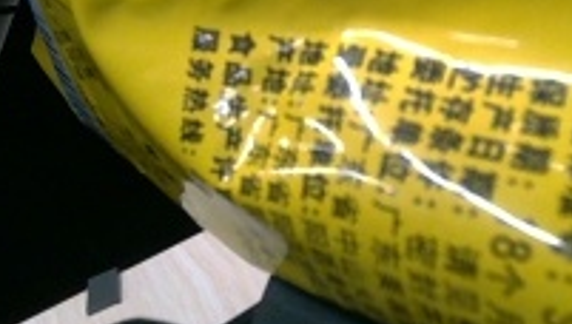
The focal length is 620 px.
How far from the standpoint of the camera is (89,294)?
42.9 cm

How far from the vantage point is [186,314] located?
372mm

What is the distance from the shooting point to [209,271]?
40.7 centimetres

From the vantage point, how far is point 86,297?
0.428 meters
